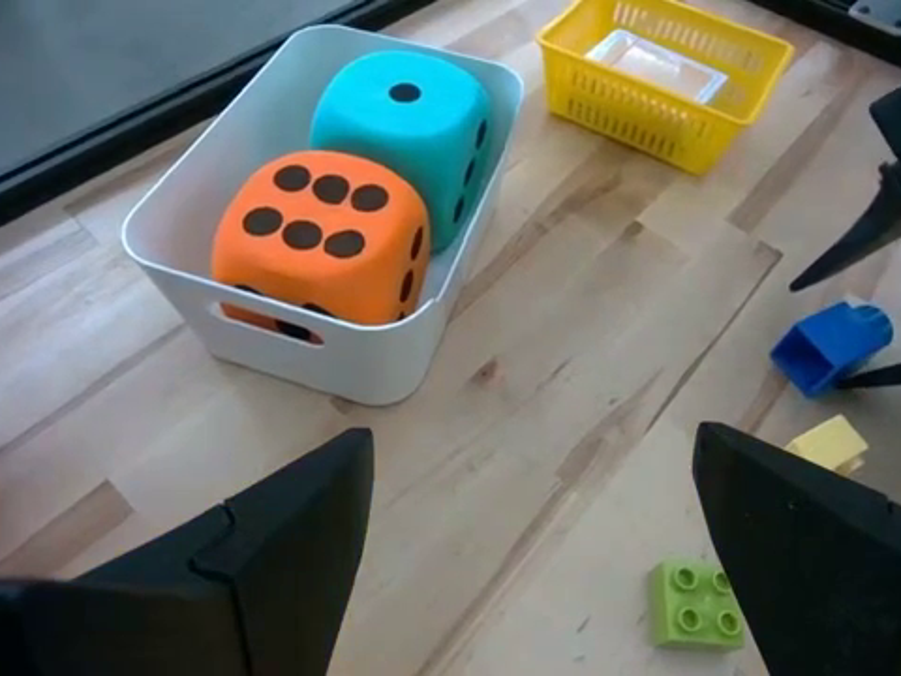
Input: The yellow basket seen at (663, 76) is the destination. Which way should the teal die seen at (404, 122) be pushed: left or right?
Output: right
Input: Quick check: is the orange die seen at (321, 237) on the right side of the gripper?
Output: no
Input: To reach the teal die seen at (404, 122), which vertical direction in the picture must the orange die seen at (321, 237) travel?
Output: up
